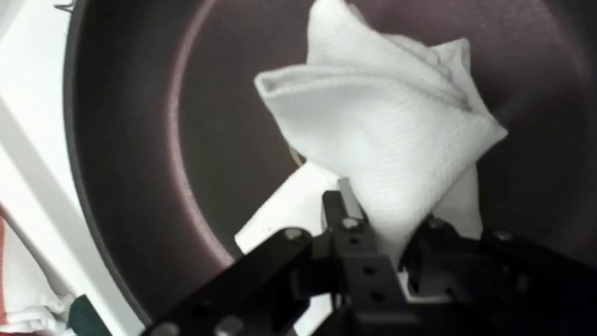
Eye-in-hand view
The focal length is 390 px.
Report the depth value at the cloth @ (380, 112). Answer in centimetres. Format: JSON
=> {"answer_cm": 13.7}
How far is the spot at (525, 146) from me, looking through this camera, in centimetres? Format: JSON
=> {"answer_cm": 19.3}
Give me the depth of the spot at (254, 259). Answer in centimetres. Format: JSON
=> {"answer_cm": 10.9}
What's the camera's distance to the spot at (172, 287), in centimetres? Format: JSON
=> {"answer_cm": 26.2}
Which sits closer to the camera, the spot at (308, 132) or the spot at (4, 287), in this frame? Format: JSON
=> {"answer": "spot at (308, 132)"}
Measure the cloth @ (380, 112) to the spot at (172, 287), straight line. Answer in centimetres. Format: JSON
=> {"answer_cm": 19.4}
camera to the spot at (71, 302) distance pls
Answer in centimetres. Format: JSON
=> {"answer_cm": 36.4}
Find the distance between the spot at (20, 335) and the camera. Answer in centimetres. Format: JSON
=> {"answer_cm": 38.7}
